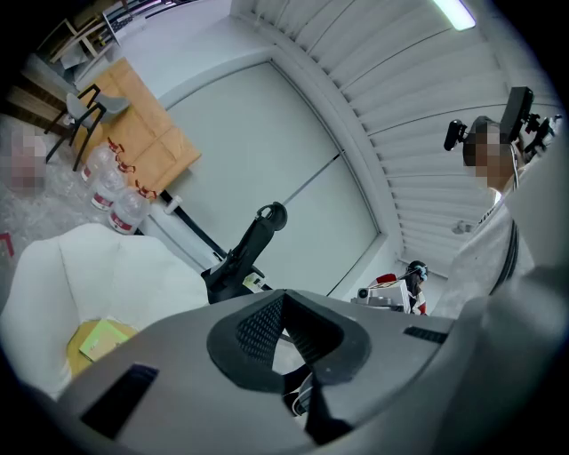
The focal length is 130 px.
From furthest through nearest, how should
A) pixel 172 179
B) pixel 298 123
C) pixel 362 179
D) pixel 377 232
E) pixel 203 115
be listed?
pixel 377 232 → pixel 362 179 → pixel 298 123 → pixel 203 115 → pixel 172 179

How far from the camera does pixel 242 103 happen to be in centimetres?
109.5

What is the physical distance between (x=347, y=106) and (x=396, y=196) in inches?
59.39

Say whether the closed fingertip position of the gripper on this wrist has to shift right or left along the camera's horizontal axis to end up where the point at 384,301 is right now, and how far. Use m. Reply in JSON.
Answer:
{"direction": "right", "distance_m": 0.140}

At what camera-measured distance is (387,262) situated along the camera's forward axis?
2.173m

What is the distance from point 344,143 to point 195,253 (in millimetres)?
2112

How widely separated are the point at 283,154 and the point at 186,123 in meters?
1.049

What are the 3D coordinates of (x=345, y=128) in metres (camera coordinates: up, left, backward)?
(1.190, -0.740, -1.351)

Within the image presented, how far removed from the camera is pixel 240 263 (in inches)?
28.24

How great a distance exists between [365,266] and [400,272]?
1.131m

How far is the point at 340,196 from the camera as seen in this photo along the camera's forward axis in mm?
1728

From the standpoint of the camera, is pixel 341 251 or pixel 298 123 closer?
pixel 298 123

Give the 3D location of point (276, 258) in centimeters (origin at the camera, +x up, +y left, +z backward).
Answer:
(-38.0, 10.2, -151.6)

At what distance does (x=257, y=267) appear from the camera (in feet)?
4.741

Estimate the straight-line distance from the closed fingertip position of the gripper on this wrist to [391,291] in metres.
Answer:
0.164

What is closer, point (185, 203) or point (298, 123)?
point (185, 203)

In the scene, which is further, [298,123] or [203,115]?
[298,123]

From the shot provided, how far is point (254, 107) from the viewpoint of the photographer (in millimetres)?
1150

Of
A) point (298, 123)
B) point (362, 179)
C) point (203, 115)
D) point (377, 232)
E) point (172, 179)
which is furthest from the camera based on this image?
point (377, 232)

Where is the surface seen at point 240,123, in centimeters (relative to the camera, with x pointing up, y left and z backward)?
(104.5, 45.3, -113.6)

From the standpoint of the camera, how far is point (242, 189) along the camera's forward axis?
126.4 cm

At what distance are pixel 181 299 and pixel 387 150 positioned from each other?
233.5cm

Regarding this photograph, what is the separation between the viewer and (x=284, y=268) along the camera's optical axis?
158.0cm

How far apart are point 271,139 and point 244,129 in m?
0.307

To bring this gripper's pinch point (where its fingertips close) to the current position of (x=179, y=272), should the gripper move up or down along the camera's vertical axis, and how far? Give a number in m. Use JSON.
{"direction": "down", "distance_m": 0.129}

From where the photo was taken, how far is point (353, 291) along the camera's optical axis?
1851mm

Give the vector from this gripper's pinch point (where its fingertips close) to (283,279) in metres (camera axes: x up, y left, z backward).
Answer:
(-0.622, 0.030, -1.485)
